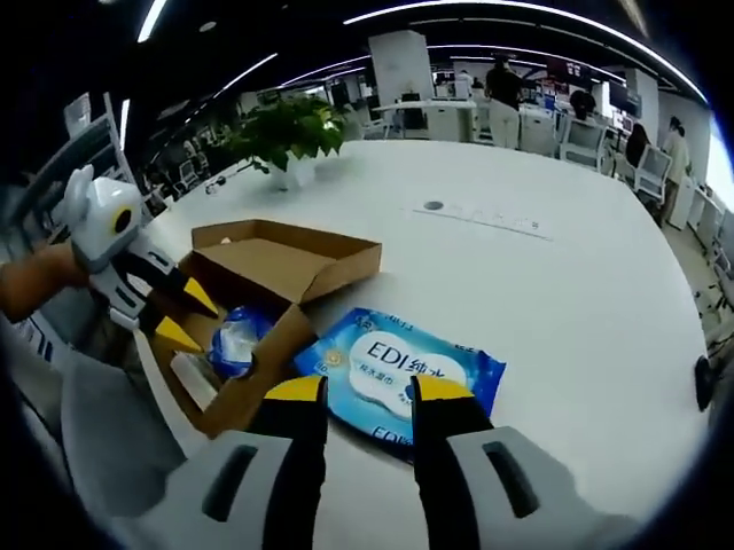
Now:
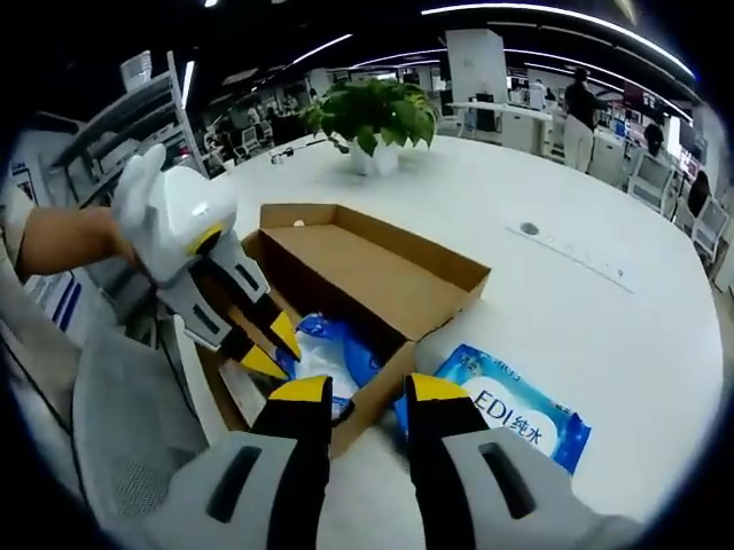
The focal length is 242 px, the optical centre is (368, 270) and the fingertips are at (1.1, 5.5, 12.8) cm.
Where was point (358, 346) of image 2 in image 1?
[267, 323]
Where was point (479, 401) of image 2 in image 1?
[373, 351]
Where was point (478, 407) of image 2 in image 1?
[372, 355]
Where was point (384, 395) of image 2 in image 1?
[284, 352]
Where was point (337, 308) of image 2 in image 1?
[252, 297]
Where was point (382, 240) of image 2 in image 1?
[289, 240]
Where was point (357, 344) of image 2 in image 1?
[266, 322]
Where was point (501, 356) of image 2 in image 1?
[393, 312]
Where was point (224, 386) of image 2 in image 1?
[177, 380]
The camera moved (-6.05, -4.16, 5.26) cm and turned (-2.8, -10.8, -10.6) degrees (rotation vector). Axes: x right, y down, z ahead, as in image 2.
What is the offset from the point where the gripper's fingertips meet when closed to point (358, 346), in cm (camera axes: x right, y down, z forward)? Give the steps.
Match in image 1: (267, 323)
Lens distortion: small
Without the rotation = (267, 323) rotated by (2.8, 10.8, 10.6) degrees = (311, 294)
Disparity in y = 294 - 346 = -52 px
Pixels from centre = 294 - 270 = 24 px
Depth = (focal length * move down - pixels from centre * move ahead) / disparity = (242 * (-4.16) - 24 * 5.26) / (-52) = (-1006.72 - 126.24) / (-52) = -1132.96 / (-52) = 21.8 cm
Right of the camera: about -0.9 cm
Down from the camera: about 7.1 cm
Offset = (right, down, depth) - fingertips = (-0.9, 7.1, 21.8) - (1.1, 5.5, 12.8) = (-2.0, 1.6, 9.0) cm
Between the fingers? no
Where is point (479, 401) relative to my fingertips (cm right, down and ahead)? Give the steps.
Match in image 1: (373, 351)
Lens distortion: too large to triangulate
Estimated depth: about 16.5 cm
Right of the camera: about 9.3 cm
Down from the camera: about 11.0 cm
Offset = (right, down, depth) - fingertips = (9.3, 11.0, 16.5) - (1.1, 5.5, 12.8) = (8.2, 5.5, 3.7) cm
Between the fingers? no
